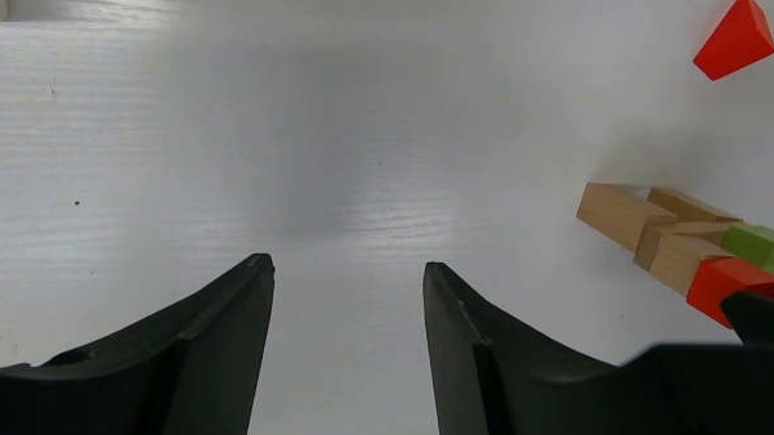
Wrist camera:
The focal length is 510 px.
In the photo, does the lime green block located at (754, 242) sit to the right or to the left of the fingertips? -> right
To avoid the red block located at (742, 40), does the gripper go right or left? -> left
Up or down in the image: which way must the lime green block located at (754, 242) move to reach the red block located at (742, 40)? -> up
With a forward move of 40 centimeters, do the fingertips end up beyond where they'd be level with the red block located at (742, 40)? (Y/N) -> Y
